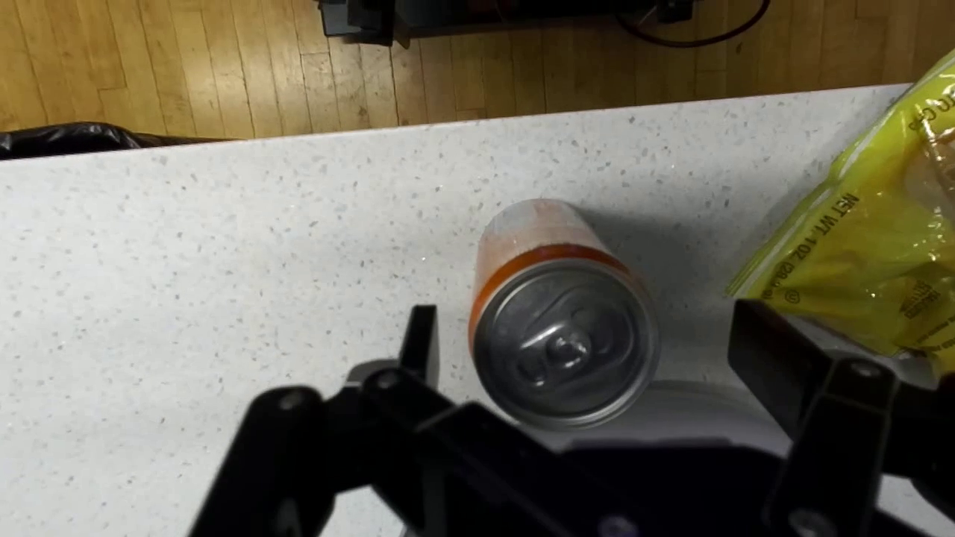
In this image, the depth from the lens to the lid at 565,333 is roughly 0.162 meters.
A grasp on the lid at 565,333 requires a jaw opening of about 0.056 meters.
